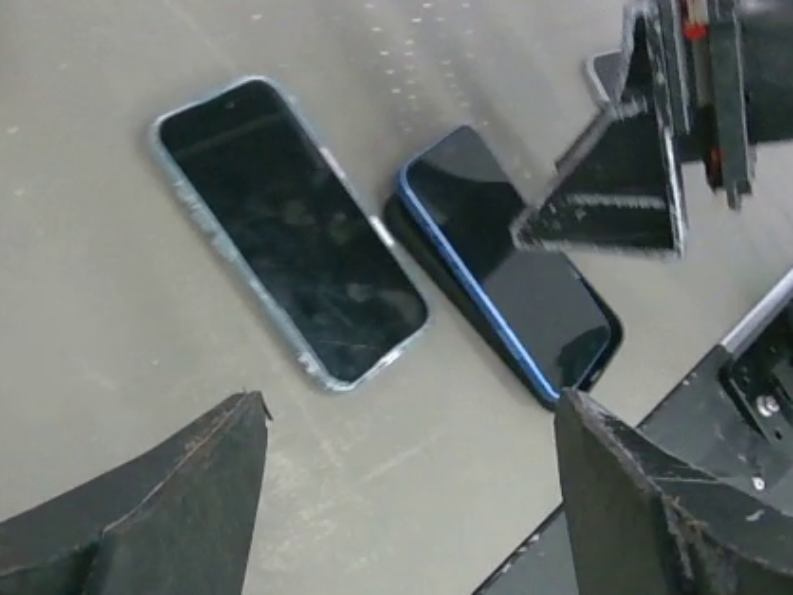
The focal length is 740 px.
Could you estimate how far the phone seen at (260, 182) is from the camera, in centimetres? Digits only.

34

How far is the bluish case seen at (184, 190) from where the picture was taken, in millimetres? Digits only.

325

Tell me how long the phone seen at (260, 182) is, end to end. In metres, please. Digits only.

0.15

